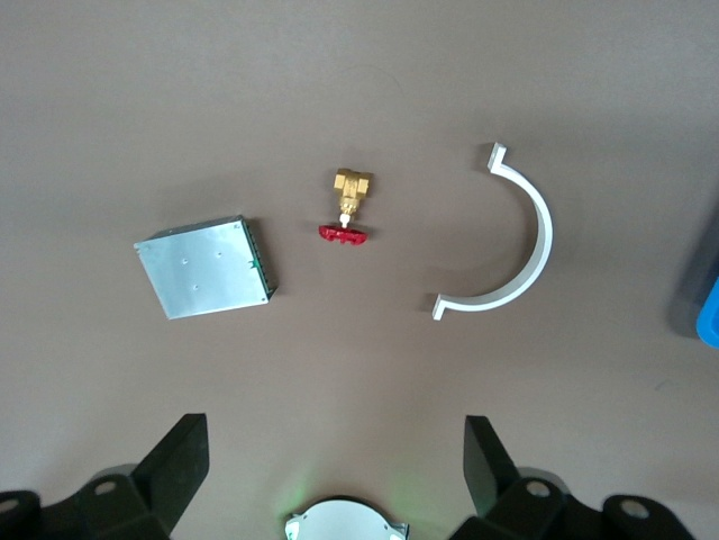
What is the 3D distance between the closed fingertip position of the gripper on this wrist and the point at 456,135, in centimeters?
35.3

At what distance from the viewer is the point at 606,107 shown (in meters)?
0.412

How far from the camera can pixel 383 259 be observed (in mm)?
496

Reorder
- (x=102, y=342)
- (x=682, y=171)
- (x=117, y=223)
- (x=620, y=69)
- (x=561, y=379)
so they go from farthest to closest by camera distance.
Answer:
1. (x=102, y=342)
2. (x=561, y=379)
3. (x=117, y=223)
4. (x=682, y=171)
5. (x=620, y=69)

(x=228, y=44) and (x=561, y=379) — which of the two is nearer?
(x=228, y=44)

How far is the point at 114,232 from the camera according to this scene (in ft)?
1.682

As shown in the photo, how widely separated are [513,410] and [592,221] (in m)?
0.261

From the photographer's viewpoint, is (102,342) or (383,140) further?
(102,342)

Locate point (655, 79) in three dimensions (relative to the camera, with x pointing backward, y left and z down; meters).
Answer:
(-0.399, -0.271, -0.181)

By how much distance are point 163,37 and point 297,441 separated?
20.48 inches

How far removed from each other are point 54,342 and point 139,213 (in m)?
0.246

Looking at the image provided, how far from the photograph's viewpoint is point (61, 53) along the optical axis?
0.436 m

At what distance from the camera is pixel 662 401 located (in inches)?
21.26

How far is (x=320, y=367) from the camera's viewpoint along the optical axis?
0.565m

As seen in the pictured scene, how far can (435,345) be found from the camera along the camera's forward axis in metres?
0.537

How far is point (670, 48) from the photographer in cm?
38.8

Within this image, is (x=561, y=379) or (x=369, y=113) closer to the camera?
(x=369, y=113)

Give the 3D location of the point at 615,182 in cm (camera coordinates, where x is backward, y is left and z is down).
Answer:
(-44.0, -25.6, -9.3)

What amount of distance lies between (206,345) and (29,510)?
1.608 feet

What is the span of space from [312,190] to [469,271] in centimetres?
19.6

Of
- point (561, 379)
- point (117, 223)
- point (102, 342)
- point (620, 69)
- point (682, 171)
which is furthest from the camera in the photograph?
point (102, 342)

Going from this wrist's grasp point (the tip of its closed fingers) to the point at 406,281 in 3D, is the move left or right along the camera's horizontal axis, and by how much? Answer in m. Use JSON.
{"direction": "right", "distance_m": 0.060}

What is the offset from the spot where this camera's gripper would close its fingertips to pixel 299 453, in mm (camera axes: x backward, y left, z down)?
(-467, 82, 198)

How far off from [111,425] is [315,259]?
42.3cm

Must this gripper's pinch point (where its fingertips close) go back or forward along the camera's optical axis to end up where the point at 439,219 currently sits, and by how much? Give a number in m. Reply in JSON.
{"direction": "forward", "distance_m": 0.307}

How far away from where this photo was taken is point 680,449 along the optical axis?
568mm

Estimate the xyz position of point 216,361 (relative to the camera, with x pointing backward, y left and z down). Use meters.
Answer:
(-0.576, 0.195, 0.115)
